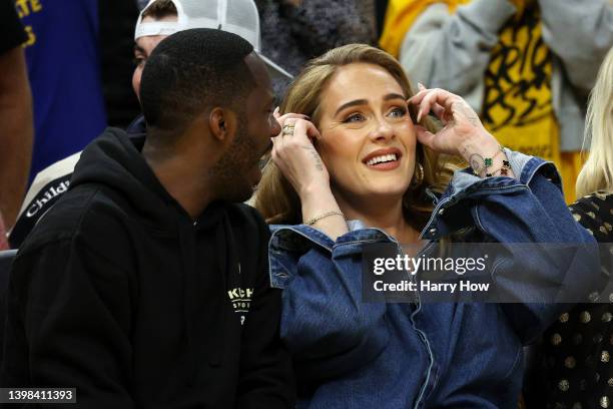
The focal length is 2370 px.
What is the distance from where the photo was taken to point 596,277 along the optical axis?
653 centimetres

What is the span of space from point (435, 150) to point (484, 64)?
2.66m

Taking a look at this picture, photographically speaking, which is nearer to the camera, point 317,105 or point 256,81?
point 256,81

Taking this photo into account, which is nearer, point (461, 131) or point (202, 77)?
point (202, 77)

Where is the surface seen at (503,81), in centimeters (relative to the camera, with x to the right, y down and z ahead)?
(82, -51, 987)

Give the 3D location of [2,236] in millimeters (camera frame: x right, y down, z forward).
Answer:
(-913, 95, 7125)

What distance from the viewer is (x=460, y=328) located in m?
6.32

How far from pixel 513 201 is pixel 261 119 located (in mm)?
881

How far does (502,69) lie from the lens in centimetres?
987

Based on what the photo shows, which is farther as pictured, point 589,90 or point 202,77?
point 589,90

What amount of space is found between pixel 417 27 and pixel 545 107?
1.03 m

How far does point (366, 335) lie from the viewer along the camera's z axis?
6.02m

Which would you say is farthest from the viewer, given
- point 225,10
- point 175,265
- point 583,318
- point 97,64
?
point 97,64

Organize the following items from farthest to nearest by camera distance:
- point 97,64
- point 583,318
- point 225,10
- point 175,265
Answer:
point 97,64 → point 225,10 → point 583,318 → point 175,265

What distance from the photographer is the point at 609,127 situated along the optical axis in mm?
7145

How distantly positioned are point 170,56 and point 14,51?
2932 mm

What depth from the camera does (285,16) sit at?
976cm

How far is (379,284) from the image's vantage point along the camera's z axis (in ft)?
20.5

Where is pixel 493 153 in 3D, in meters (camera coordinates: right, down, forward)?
(0.54, -0.14, 6.80)

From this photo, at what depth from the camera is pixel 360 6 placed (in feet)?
34.6

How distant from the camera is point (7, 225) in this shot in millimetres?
8555

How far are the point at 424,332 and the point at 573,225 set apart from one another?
0.51 meters

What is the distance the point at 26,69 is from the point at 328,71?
215cm
